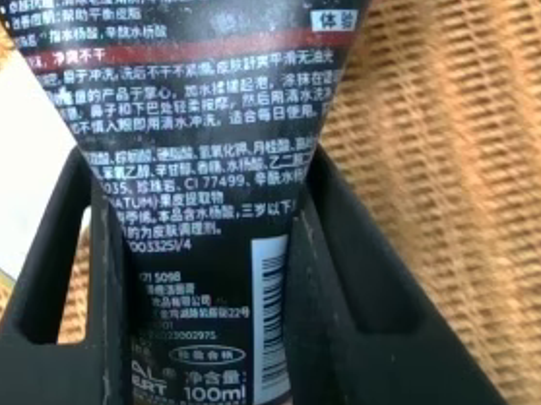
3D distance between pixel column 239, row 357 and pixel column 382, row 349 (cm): 4
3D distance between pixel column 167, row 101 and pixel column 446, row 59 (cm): 20
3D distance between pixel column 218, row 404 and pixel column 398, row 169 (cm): 16
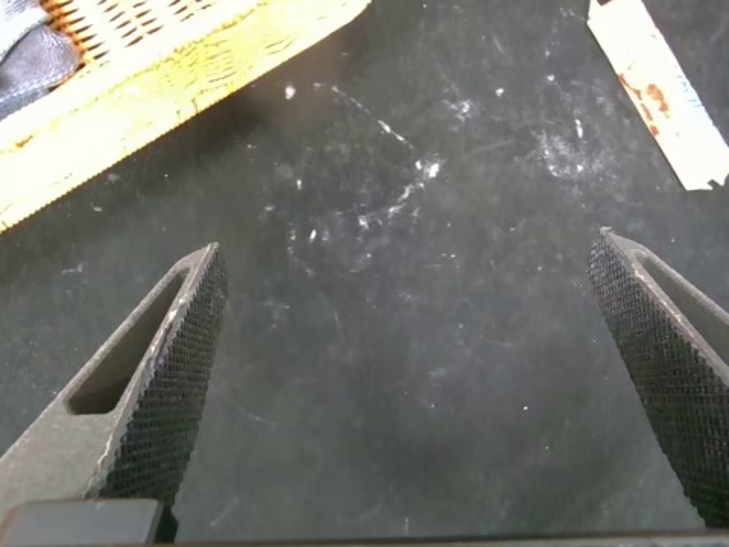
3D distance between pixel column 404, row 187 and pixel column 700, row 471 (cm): 21
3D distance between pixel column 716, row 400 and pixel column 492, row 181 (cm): 22
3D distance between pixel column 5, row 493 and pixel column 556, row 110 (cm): 32
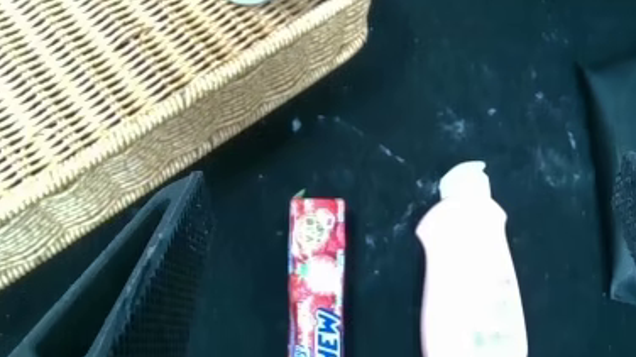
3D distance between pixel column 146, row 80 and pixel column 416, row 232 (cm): 18
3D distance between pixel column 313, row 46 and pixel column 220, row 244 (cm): 12
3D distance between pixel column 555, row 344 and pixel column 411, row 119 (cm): 16
